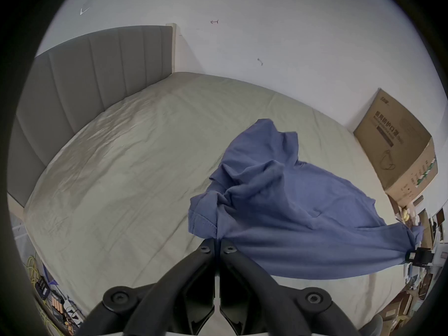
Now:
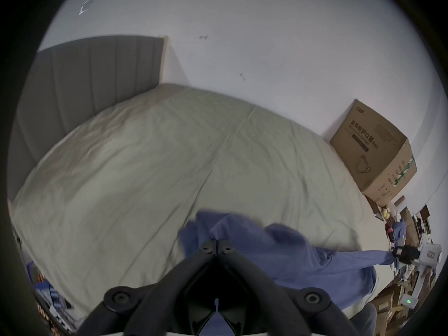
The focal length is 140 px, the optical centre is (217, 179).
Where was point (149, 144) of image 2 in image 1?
[158, 140]
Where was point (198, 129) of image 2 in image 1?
[213, 120]
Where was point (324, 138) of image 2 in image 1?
[348, 129]
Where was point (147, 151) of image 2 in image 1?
[156, 148]
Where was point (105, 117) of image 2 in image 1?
[114, 113]
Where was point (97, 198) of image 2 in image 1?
[104, 203]
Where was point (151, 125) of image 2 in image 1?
[162, 118]
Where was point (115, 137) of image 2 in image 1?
[124, 134]
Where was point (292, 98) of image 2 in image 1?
[314, 85]
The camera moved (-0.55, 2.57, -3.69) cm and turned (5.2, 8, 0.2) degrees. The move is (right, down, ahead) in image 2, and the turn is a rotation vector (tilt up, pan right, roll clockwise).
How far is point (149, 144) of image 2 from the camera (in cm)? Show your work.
Match in image 1: (158, 140)
Lens distortion: too large to triangulate
Depth by eye ~ 33.7 cm
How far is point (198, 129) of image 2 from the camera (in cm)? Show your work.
Match in image 1: (213, 120)
Lens distortion: small
Corrected for the turn = (213, 120) rotated by (-5.2, -8, -0.2) degrees = (193, 134)
Disparity in x = 193 - 198 = -5 px, too small to triangulate
Depth by eye ~ 44.0 cm
